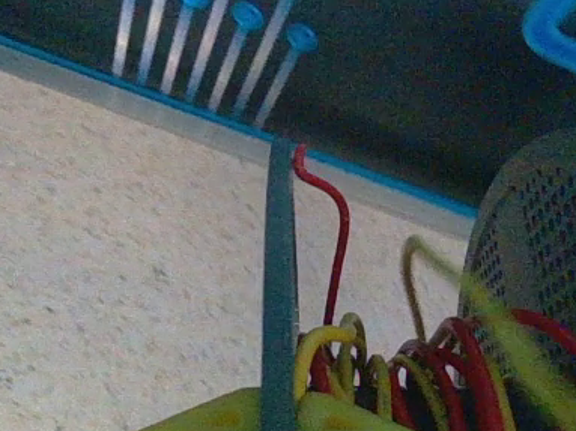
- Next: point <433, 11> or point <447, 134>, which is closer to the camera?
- point <433, 11>
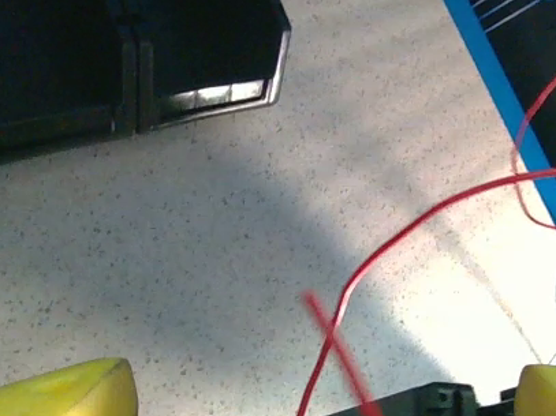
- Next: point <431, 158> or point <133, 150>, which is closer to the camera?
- point <133, 150>
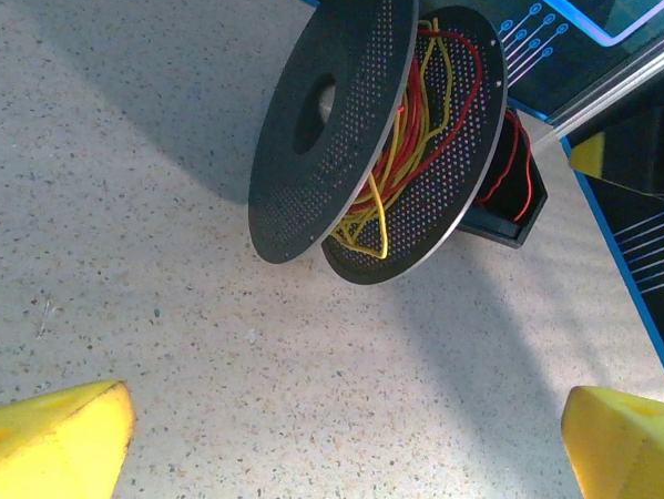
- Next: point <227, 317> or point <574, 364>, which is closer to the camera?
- point <227, 317>
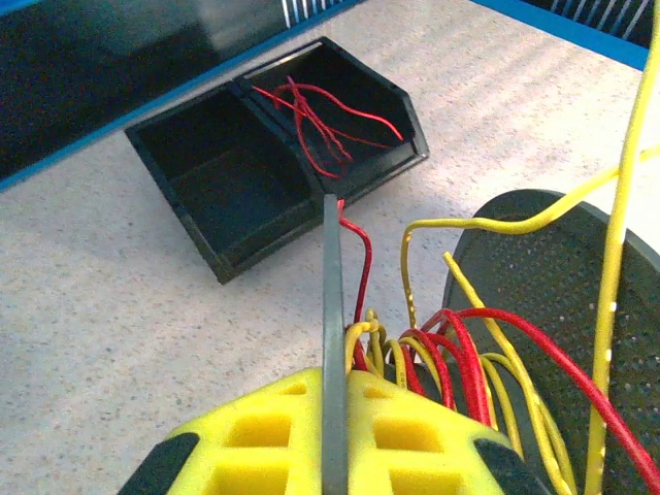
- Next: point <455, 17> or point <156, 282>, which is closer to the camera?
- point <156, 282>
